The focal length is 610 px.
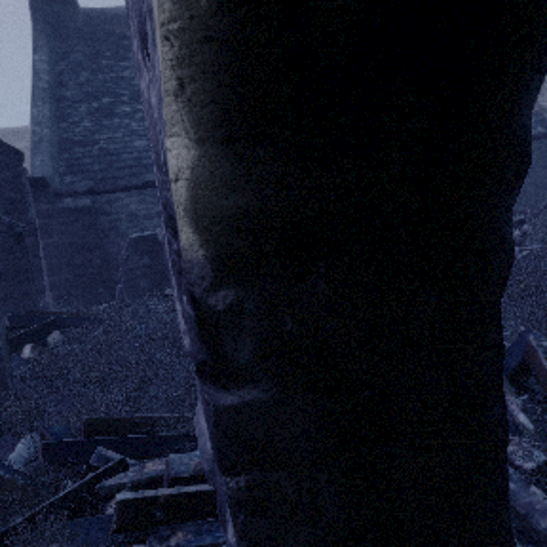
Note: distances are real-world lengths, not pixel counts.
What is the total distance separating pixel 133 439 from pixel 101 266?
10.9 meters

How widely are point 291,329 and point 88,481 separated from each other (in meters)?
3.27

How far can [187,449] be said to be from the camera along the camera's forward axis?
5.11 meters

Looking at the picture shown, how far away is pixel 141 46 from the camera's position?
2.87 meters

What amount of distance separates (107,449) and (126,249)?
9.07m

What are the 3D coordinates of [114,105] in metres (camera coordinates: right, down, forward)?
(-4.34, -4.76, 17.54)

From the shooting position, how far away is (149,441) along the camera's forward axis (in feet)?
16.4

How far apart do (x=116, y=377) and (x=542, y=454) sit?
16.1ft

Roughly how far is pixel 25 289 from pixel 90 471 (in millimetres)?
7585

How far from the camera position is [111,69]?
1870 cm

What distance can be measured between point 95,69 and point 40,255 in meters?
6.61

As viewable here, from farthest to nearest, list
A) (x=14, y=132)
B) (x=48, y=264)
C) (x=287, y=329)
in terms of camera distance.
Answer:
(x=14, y=132), (x=48, y=264), (x=287, y=329)

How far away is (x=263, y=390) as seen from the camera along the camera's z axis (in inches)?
61.4

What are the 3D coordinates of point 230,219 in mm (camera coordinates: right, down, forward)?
(-89, -125, 1388)

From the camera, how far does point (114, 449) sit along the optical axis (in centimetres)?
487

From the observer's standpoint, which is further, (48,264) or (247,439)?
(48,264)

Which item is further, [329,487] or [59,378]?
[59,378]

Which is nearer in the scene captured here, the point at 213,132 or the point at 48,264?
the point at 213,132

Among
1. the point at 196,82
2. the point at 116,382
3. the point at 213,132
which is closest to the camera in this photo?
the point at 196,82

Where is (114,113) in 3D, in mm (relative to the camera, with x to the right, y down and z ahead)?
(-4285, -4493, 17324)

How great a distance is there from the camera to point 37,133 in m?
16.1

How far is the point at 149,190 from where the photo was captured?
15822mm

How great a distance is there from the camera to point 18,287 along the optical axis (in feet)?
37.7
